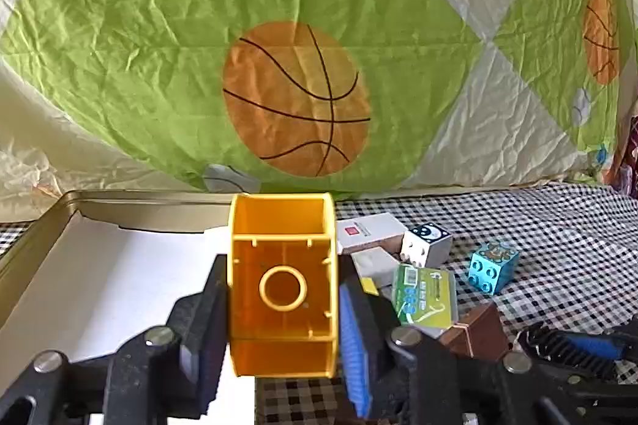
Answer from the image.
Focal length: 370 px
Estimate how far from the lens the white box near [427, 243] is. Around 309 millimetres.
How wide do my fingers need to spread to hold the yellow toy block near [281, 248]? Approximately 31 millimetres.
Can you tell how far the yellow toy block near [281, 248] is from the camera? Roughly 106 millimetres from the viewpoint.
